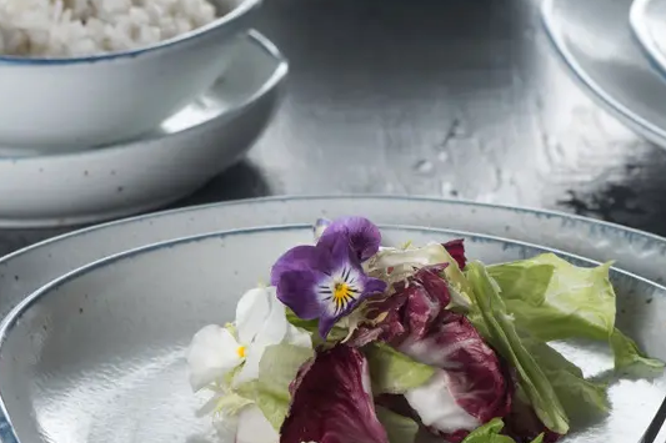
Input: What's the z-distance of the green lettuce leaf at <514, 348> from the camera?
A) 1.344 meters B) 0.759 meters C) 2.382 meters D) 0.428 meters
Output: B) 0.759 meters
